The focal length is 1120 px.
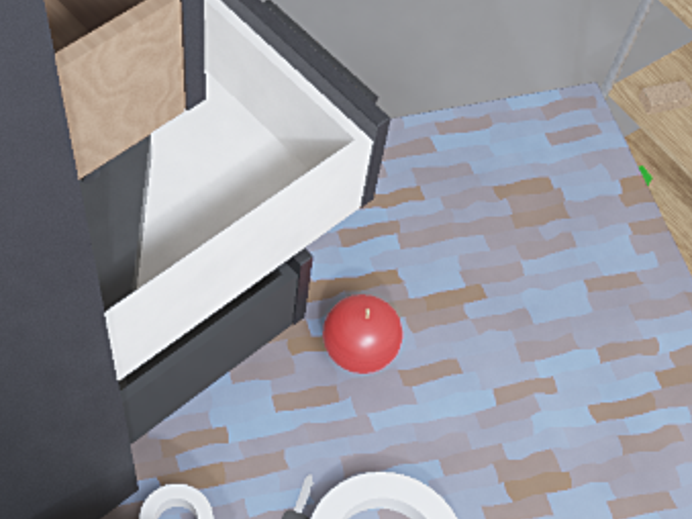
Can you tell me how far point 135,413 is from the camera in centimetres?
79.7

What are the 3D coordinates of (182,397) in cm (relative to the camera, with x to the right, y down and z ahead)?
(-12.4, 10.5, 84.1)

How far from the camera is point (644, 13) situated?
67.00 inches

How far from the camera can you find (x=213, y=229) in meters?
0.797

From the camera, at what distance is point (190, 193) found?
81.1 cm

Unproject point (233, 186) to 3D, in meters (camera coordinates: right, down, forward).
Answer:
(-0.083, -0.053, 0.818)

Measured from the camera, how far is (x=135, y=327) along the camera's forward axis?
0.695 metres

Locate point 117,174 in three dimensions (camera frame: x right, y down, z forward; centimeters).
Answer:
(-16.3, -6.1, 78.4)

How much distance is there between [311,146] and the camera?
0.807 meters

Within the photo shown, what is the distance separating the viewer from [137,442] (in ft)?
2.798

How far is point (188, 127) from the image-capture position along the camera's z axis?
2.760 feet

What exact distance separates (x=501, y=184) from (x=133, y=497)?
425mm

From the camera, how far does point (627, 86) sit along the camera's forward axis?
1.867 metres
